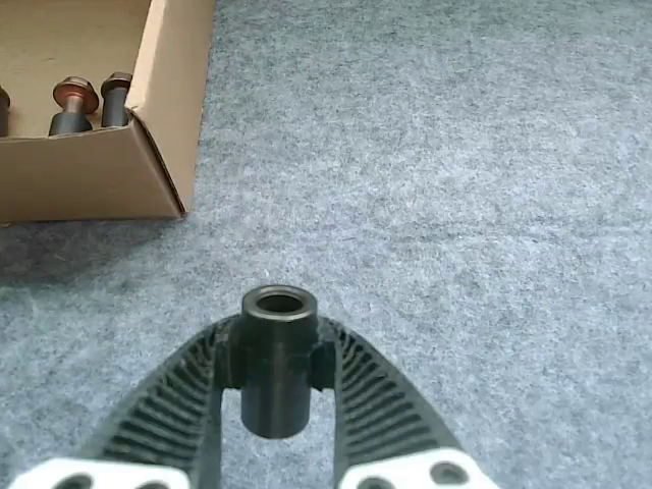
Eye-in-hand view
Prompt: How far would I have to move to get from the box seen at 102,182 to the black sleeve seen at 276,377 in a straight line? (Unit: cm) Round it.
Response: 11 centimeters.

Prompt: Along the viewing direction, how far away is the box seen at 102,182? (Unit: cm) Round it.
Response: 17 centimeters.

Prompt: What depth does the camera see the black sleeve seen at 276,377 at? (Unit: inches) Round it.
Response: 4 inches.

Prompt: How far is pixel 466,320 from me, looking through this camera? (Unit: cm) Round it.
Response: 18 centimeters.

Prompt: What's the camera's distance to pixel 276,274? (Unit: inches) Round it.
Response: 7 inches.

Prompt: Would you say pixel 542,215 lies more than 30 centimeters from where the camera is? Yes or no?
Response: No.

